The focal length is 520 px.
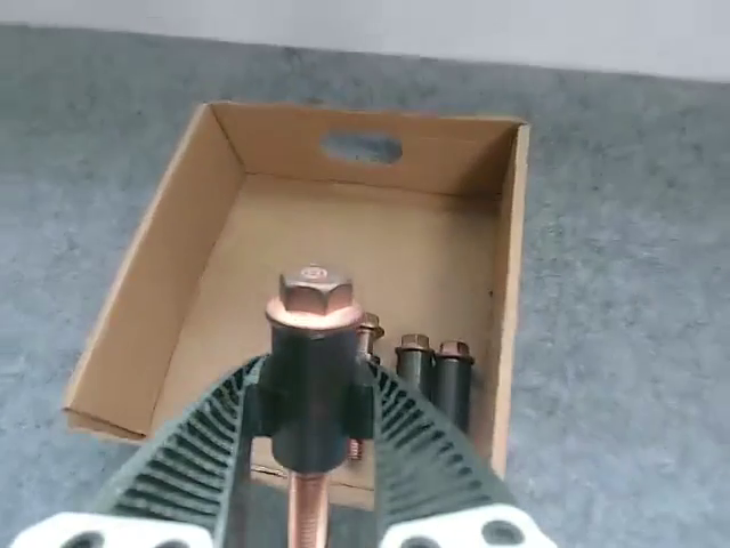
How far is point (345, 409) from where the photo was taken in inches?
4.54

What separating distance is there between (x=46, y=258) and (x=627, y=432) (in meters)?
0.350

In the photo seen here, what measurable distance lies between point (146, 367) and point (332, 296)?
193mm

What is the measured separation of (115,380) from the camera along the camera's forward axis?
9.51 inches

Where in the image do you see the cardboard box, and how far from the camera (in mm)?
(172, 244), 277 mm

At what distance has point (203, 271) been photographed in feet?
1.030

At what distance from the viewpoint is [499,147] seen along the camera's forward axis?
0.923ft

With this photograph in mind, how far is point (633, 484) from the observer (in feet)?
0.778

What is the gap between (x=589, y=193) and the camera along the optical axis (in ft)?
1.027

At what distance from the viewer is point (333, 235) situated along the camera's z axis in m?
0.318

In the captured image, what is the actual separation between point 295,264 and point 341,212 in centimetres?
4.4

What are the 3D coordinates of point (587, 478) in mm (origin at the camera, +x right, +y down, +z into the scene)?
(106, 98, 241)

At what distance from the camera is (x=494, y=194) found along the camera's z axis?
31.4 cm

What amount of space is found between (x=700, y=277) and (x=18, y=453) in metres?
0.380

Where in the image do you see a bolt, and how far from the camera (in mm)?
(314, 295), 105 mm

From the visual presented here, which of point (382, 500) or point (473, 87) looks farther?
point (473, 87)

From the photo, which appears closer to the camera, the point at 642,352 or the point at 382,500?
the point at 382,500

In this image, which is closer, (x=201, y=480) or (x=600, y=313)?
(x=201, y=480)

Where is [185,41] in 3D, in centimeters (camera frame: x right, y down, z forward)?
(-14.0, -18.2, 42.4)
